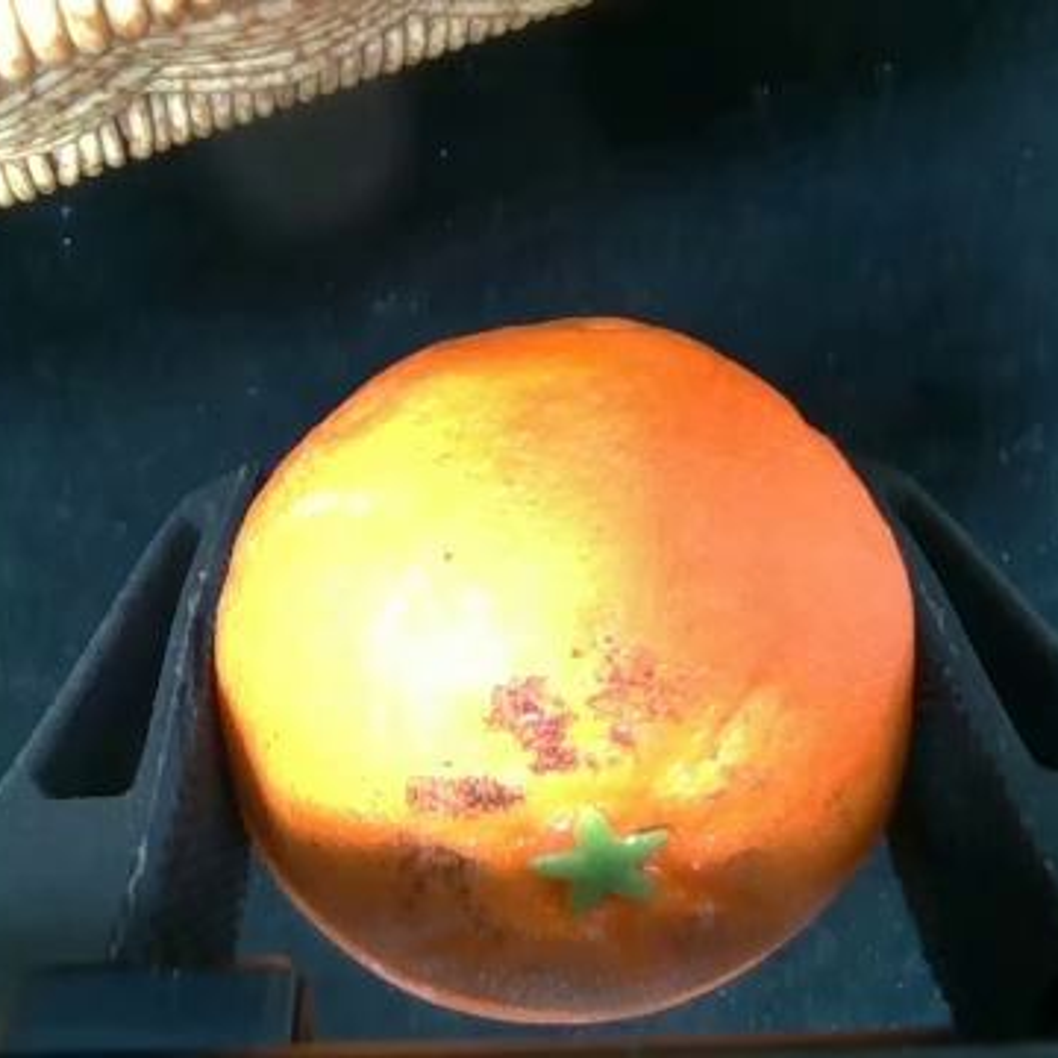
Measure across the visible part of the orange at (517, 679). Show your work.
Actual size ≈ 6.4 cm
Endpoints: (227, 723), (913, 620)
Size in pixels = sqrt((913 - 227)^2 + (723 - 620)^2) = 694 px
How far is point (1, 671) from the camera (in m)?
0.141
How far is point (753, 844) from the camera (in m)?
0.079
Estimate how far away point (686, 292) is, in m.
0.126
